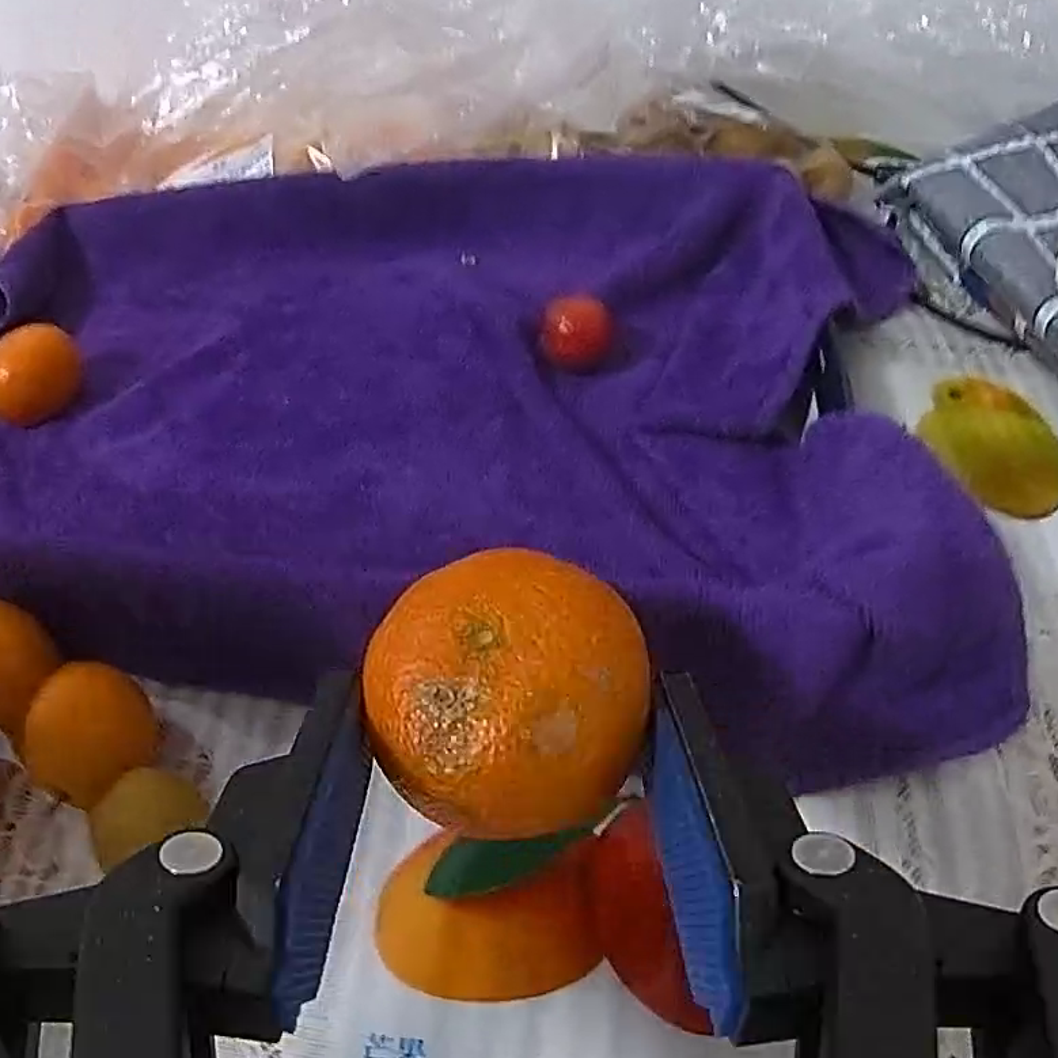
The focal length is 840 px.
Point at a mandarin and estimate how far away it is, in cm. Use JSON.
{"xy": [507, 689], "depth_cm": 10.2}
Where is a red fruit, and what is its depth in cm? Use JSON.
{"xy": [628, 898], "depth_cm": 14.3}
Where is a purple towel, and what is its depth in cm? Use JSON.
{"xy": [319, 401], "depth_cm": 25.8}
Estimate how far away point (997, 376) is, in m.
0.243
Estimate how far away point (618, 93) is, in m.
0.297
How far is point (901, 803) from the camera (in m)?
0.147
